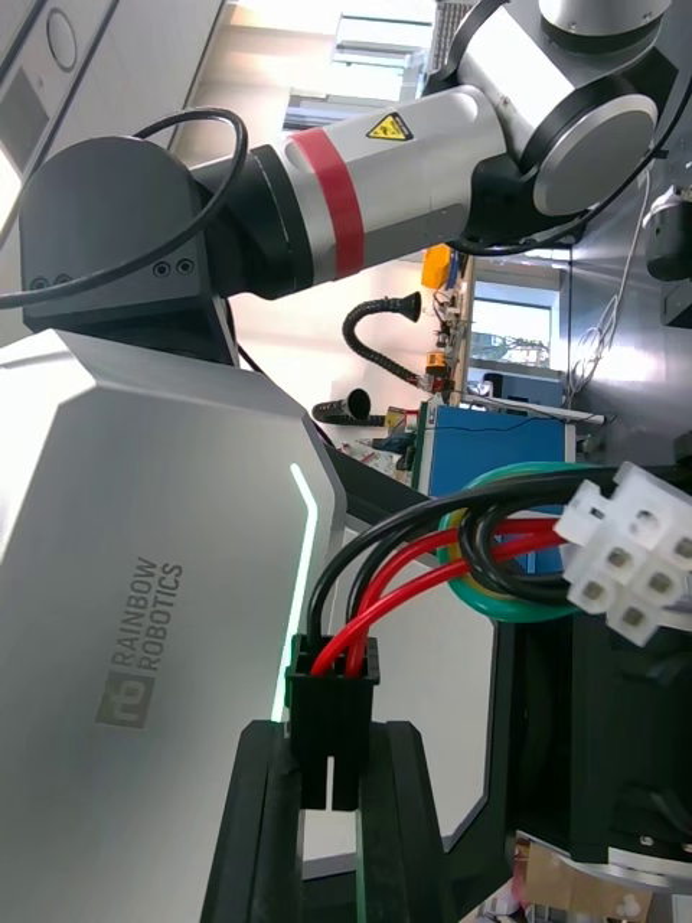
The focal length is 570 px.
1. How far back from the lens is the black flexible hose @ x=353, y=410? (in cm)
Roughly 316.6 centimetres
